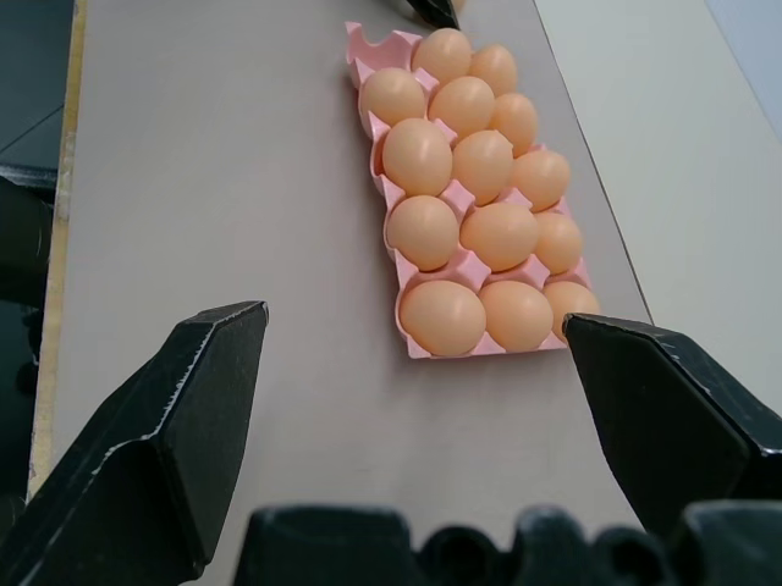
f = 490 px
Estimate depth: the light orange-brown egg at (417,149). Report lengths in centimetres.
The light orange-brown egg at (417,149) is at a depth of 26.0 centimetres.

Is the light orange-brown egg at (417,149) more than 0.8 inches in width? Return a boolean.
True

